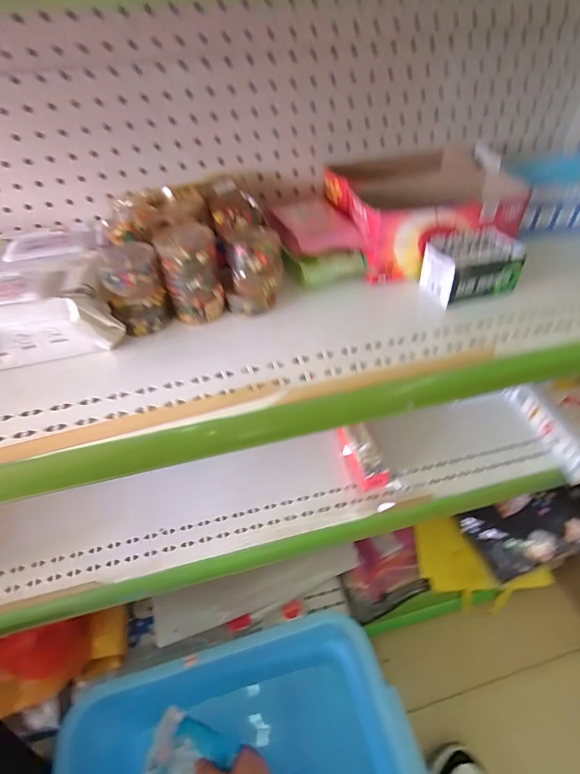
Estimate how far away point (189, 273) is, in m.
0.393
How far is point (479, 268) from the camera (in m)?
0.418
